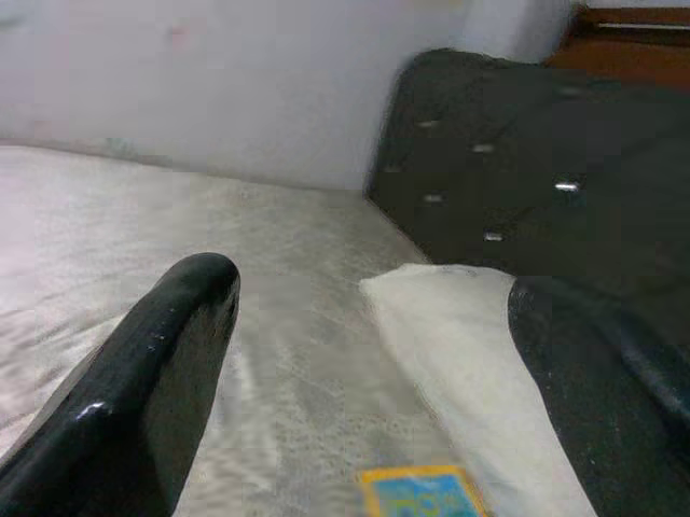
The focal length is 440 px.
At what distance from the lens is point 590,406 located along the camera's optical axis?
0.243 ft

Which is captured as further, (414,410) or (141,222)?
(141,222)

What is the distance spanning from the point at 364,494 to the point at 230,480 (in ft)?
0.55

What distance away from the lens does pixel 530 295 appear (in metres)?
0.09

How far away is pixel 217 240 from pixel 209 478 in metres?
0.63

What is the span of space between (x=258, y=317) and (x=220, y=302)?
0.75 metres

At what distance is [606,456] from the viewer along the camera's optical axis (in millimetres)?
71

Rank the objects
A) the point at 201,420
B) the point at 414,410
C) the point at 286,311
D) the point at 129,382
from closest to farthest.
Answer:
the point at 129,382 < the point at 201,420 < the point at 414,410 < the point at 286,311

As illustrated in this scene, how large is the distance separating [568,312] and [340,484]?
1.813 feet

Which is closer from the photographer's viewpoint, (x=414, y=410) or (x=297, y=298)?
(x=414, y=410)

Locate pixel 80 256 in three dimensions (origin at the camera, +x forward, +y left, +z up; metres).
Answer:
(0.839, 0.514, 0.003)

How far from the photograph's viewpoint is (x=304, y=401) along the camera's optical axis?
66.4cm

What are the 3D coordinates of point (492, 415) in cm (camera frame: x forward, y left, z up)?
(59.8, -19.6, -21.5)

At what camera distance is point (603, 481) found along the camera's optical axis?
0.07 metres

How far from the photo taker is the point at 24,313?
2.195ft

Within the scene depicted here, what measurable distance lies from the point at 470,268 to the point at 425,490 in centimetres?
46.7

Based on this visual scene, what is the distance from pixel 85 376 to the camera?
6.1cm

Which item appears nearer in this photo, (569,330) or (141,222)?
(569,330)

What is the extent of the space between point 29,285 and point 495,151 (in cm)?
98.9

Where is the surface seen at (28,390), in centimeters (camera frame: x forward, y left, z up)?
(55.3, 40.4, -16.7)

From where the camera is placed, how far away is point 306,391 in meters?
0.68

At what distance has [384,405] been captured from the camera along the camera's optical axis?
703mm

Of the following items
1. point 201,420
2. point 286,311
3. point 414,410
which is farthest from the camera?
point 286,311
